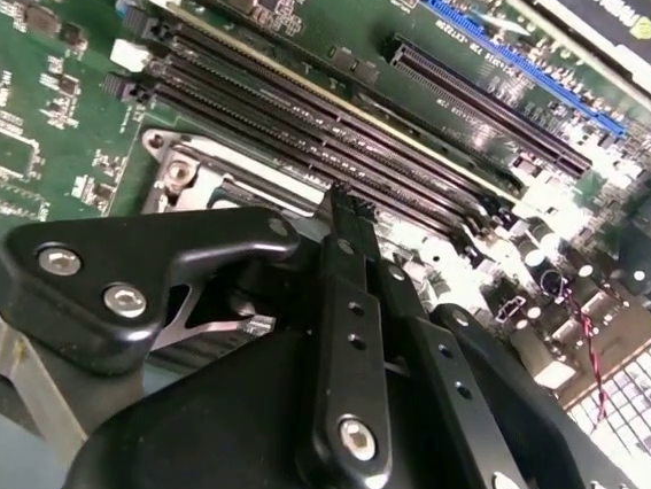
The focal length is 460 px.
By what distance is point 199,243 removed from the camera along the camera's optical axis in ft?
0.30

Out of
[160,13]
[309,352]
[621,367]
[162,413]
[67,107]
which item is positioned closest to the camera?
[162,413]

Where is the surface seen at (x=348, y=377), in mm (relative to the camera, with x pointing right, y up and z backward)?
(4, -21, -73)

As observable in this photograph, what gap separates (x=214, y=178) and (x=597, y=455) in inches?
5.39

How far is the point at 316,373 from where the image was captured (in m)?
0.07

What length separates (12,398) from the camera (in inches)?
2.99

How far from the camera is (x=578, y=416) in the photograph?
0.21m

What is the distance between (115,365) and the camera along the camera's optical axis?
0.07 meters

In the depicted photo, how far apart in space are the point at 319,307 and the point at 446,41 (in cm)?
11.0

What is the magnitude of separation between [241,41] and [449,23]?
0.07 m

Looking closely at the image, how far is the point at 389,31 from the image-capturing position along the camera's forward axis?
15.1 centimetres

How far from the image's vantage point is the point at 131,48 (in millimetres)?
130

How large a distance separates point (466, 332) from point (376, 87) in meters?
0.09

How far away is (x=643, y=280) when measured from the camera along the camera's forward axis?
0.20 meters

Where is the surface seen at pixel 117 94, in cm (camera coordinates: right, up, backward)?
(-6.3, 4.5, -13.5)

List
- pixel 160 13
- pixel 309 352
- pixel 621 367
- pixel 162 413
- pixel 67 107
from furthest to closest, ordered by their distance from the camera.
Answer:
pixel 621 367 → pixel 67 107 → pixel 160 13 → pixel 309 352 → pixel 162 413

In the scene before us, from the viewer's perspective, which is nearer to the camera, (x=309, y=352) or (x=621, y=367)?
(x=309, y=352)

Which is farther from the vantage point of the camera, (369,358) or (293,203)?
(293,203)

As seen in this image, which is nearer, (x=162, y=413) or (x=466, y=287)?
(x=162, y=413)

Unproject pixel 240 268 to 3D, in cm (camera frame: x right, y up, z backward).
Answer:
(-2.0, -0.5, -10.5)

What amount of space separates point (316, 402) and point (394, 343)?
38 millimetres

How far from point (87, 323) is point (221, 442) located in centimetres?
2.6

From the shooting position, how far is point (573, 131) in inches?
6.95
